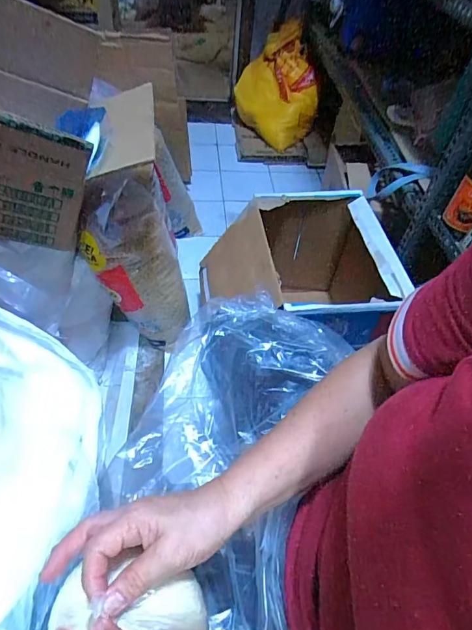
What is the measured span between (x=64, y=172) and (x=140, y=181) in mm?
309

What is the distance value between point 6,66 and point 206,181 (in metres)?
0.912

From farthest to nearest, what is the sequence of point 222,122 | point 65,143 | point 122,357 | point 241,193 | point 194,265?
point 222,122
point 241,193
point 194,265
point 122,357
point 65,143

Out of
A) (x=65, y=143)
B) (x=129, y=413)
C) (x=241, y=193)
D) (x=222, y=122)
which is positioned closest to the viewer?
(x=65, y=143)

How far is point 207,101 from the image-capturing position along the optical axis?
188.8 cm

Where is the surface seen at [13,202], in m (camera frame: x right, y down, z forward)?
(-0.343, -0.174, 0.641)

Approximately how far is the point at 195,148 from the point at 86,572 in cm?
172.0

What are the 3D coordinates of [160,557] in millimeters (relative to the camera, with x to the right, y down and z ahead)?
(-55, 177, 302)

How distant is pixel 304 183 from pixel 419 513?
5.138 ft

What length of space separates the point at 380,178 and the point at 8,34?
842 mm

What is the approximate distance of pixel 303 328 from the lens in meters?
0.588

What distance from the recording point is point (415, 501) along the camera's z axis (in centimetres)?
23.9

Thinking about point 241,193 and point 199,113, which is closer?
point 241,193

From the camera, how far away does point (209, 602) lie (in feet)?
1.283

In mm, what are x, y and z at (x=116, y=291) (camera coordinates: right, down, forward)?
(-254, -49, 882)

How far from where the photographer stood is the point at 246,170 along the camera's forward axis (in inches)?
65.54

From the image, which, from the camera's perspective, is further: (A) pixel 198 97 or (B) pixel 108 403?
(A) pixel 198 97

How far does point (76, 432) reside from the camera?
42.8 cm

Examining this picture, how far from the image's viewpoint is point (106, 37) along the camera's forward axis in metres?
1.139

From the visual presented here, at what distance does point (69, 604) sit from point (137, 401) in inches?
25.88

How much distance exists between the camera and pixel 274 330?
57.8 centimetres

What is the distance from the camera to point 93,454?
42.4 cm

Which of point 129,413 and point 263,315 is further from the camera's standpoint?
point 129,413
